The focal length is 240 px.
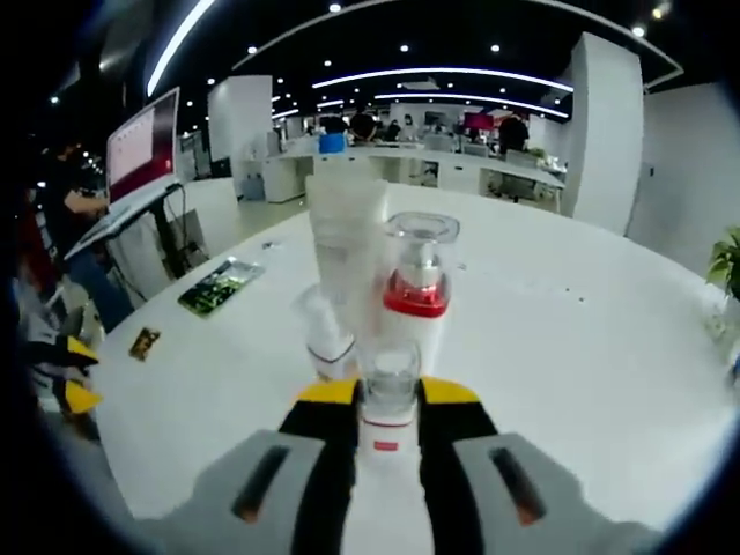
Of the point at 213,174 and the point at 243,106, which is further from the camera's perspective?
the point at 213,174

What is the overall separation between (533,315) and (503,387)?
0.461 ft

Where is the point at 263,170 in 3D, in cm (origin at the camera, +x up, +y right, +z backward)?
(165.1, -202.1, -335.0)

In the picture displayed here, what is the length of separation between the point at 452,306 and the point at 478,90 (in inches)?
237.03

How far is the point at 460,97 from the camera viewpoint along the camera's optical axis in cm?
435.1

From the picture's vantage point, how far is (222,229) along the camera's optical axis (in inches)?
66.36

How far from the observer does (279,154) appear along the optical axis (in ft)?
11.078

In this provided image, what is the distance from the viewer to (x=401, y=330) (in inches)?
5.40

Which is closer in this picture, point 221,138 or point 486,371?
point 486,371

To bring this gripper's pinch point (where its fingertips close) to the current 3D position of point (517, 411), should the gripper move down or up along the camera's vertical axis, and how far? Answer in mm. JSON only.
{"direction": "down", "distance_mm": 81}

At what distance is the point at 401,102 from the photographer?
4.633 meters

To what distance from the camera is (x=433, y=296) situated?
13.1 centimetres

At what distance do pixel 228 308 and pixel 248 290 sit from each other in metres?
0.048

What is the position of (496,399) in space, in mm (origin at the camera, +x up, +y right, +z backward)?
(-127, 108, -198)

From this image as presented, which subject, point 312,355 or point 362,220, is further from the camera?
point 312,355

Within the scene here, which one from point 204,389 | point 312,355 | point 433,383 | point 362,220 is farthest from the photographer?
point 204,389

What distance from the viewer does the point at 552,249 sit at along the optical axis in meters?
0.488

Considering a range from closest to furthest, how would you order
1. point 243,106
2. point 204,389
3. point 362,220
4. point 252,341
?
point 362,220, point 204,389, point 252,341, point 243,106

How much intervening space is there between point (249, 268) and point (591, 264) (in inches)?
29.49

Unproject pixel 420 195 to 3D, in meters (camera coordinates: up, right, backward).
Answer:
(0.266, 0.118, -0.823)

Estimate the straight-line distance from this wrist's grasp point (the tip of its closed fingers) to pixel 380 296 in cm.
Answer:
4.6

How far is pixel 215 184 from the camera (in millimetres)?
1514

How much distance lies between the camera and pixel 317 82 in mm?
4125

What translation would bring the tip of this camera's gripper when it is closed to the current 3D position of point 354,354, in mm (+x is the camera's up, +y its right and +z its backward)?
(-4, -34, -37)

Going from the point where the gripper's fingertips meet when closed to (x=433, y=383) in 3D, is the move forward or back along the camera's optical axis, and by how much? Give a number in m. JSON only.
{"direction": "back", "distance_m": 0.028}

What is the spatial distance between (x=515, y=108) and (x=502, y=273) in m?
5.944

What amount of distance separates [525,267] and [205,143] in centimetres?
571.6
